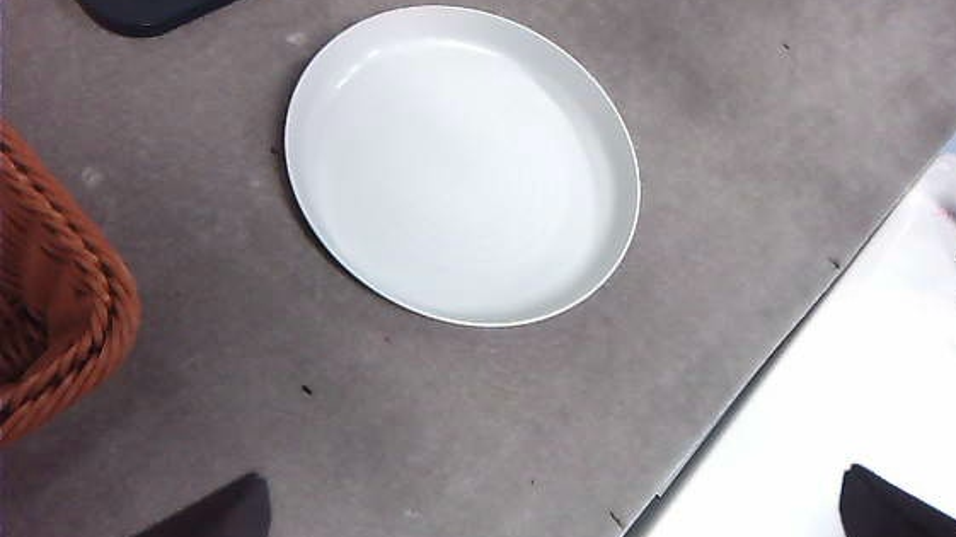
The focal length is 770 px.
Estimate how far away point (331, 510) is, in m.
0.339
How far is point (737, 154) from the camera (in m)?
0.490
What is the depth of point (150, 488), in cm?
31.8
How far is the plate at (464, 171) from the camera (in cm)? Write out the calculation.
True span ≈ 18.7 cm
Edge pixels: (298, 83), (626, 247)
Span in the image = √((626 − 298)² + (247 − 83)²) = 367 px
Depth = focal length × true span ÷ span in the image = 770 × 18.7 ÷ 367 = 39.2 cm
